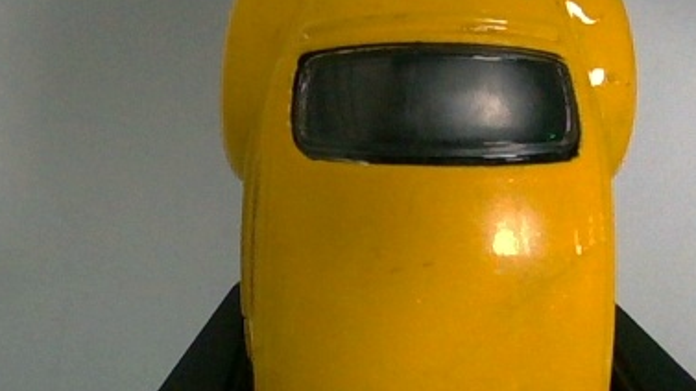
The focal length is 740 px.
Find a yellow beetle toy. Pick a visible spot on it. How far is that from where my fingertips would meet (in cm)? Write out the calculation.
Where the fingertips would meet: at (398, 293), depth ≈ 10.2 cm
Yellow beetle toy: at (431, 54), depth ≈ 6.9 cm
Ahead = object depth − fingertip depth = 6.9 − 10.2 = -3.3 cm
Right of the fingertips ≈ 0.0 cm
Down from the fingertips ≈ -2.9 cm
Distance = √(ahead² + right² + down²) = √((-3.3)² + 0.0² + (-2.9)²) = 4.4 cm
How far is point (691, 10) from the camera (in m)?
0.189
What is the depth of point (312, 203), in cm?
6.9
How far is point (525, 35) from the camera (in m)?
0.071
